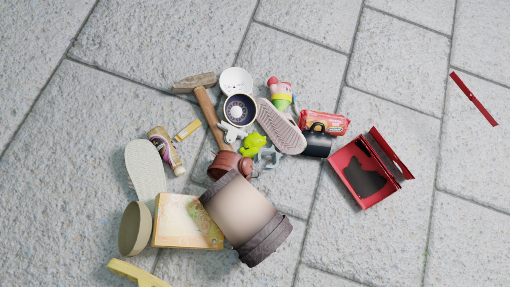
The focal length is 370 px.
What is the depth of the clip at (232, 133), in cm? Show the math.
Edge pixels: (217, 123), (244, 137)
Actual size ≈ 9.7 cm
Apparent size = √((244 - 217)² + (137 - 123)²) = 30 px
Depth = focal length · actual size / apparent size = 370 · 9.7 / 30 = 119.6 cm
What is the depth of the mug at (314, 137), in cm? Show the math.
Edge pixels: (316, 122), (316, 157)
Actual size ≈ 11.5 cm
Apparent size = 157 - 122 = 35 px
Depth = focal length · actual size / apparent size = 370 · 11.5 / 35 = 121.6 cm
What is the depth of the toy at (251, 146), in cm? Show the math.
Edge pixels: (261, 135), (243, 156)
Actual size ≈ 9.0 cm
Apparent size = √((261 - 243)² + (156 - 135)²) = 28 px
Depth = focal length · actual size / apparent size = 370 · 9.0 / 28 = 118.9 cm
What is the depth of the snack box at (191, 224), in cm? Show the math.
Edge pixels: (151, 236), (224, 236)
Actual size ≈ 20.6 cm
Apparent size = 224 - 151 = 73 px
Depth = focal length · actual size / apparent size = 370 · 20.6 / 73 = 104.4 cm
